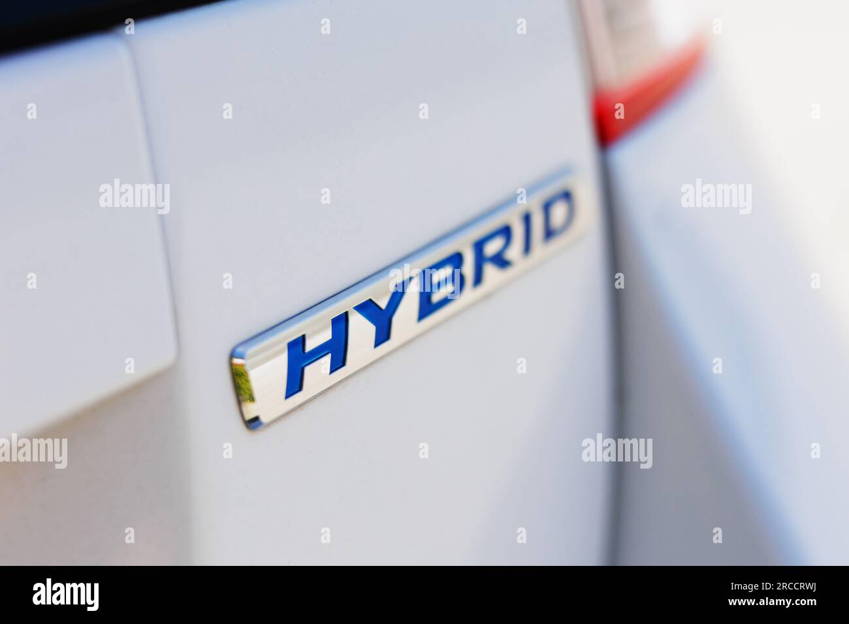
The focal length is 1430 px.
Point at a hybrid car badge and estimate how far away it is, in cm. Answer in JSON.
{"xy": [403, 299], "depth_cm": 38.9}
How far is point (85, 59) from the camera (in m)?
0.33
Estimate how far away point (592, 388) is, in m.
0.47
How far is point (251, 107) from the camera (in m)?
0.35
